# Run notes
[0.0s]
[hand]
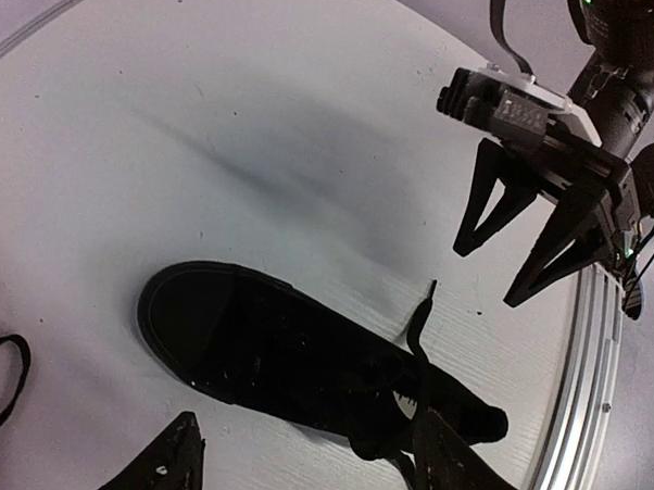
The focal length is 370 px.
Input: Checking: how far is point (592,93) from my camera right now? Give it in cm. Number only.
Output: 17.6
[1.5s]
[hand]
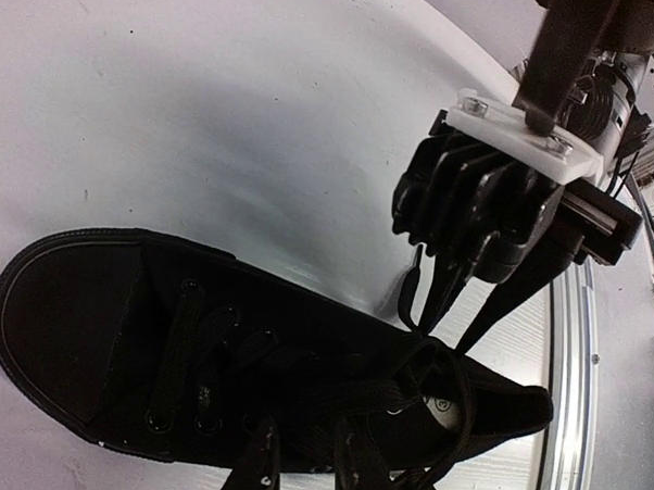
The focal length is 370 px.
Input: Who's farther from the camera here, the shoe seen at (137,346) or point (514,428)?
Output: point (514,428)
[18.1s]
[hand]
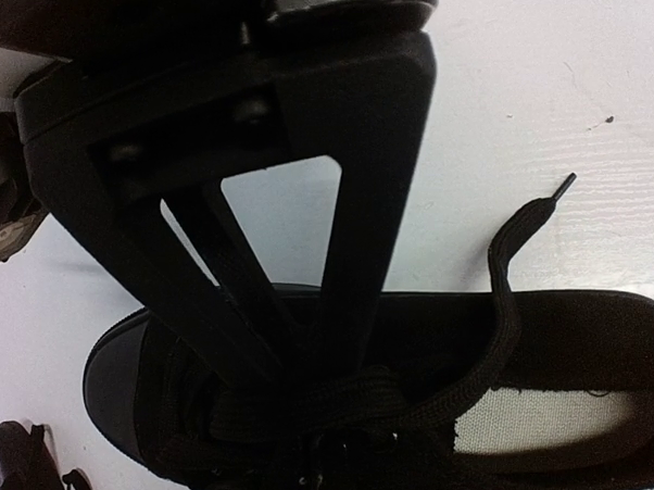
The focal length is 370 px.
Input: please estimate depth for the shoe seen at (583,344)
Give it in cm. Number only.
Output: 9.2
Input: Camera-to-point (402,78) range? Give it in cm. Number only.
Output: 4.3
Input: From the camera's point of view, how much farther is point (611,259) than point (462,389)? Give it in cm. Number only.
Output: 3.0
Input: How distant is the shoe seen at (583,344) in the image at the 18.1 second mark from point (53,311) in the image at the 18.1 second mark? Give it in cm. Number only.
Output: 33.6
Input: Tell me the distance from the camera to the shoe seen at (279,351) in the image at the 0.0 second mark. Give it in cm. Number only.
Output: 20.6
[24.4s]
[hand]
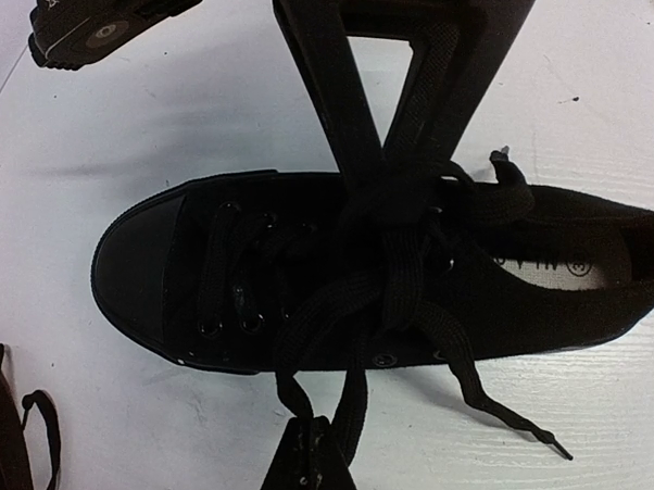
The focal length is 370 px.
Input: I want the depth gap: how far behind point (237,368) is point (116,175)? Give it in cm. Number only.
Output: 7.9
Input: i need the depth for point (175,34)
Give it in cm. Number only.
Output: 24.8
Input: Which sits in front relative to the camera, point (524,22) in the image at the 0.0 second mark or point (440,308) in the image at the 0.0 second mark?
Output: point (440,308) in the image at the 0.0 second mark
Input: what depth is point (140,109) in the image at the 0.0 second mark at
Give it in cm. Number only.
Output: 28.8
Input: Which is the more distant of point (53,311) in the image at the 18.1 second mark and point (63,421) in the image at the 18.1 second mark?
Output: point (53,311) in the image at the 18.1 second mark
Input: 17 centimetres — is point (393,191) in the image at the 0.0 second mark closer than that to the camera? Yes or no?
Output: no
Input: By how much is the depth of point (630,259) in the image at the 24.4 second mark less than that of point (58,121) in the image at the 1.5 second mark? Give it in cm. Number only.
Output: 2.8
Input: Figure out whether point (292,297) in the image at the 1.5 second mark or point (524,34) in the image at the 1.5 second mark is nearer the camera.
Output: point (292,297) in the image at the 1.5 second mark
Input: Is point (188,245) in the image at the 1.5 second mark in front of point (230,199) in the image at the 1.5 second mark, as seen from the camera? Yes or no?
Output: yes
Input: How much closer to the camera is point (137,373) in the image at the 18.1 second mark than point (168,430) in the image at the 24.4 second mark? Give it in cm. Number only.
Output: 3.0
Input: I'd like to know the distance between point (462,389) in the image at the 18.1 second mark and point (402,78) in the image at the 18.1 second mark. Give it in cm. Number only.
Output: 7.6
